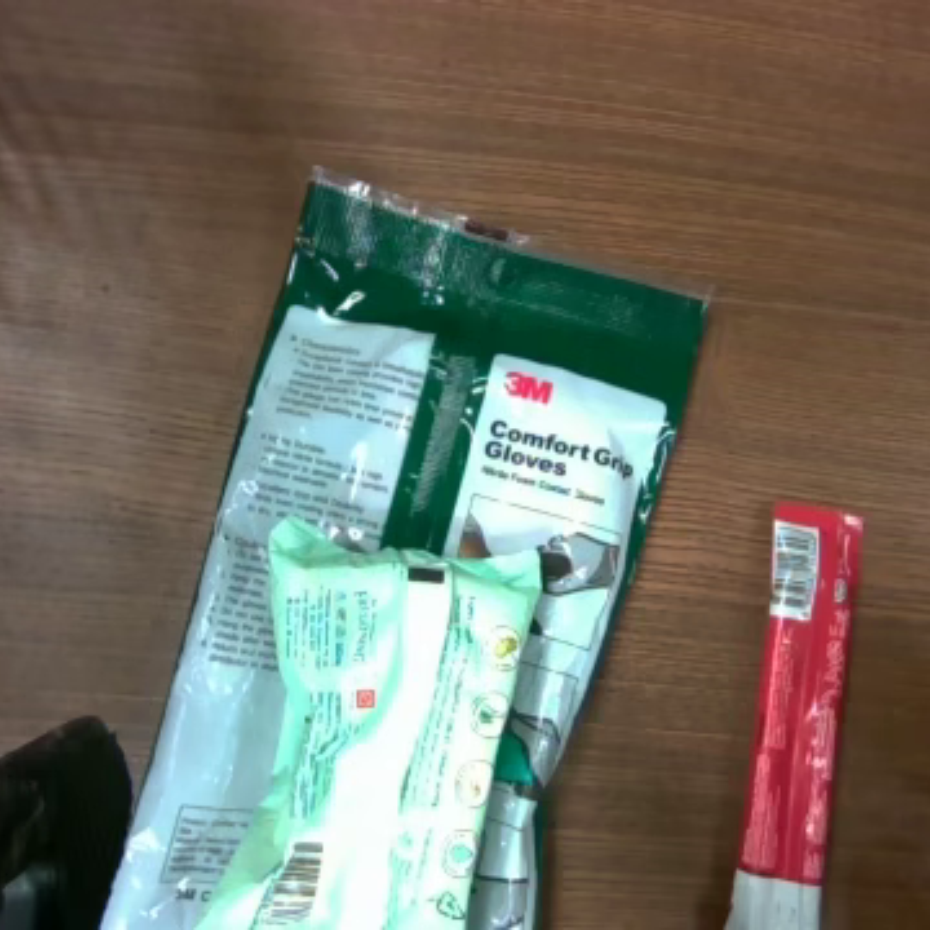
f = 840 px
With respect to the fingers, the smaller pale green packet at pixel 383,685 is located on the left.
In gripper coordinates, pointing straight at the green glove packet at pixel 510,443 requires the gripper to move down.
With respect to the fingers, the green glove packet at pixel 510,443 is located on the left.
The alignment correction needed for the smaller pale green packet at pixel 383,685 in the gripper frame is 5.1 cm to the left and 8.6 cm down.
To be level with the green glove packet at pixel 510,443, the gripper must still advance 17.6 cm.
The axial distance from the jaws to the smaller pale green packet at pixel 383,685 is 11.3 cm.
